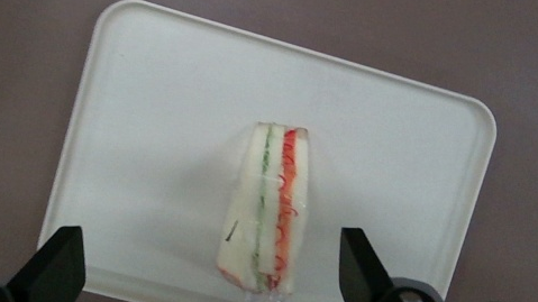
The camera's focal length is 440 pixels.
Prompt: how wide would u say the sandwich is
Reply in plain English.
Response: To fit around the sandwich, the fingers should spread 68 millimeters.

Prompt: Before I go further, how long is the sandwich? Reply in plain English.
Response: Physically, the sandwich is about 142 millimeters in length.

